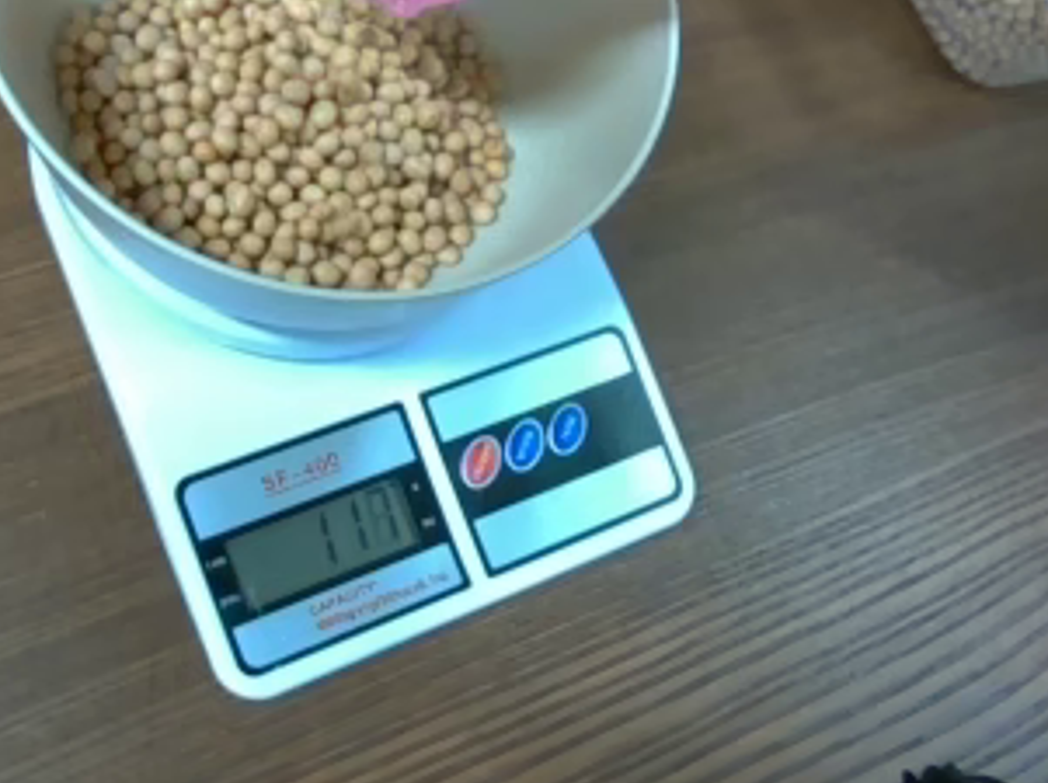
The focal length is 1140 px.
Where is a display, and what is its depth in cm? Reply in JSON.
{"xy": [353, 527], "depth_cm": 31.3}
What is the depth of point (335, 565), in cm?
31.0
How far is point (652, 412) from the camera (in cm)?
34.0
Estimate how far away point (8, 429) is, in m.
0.32
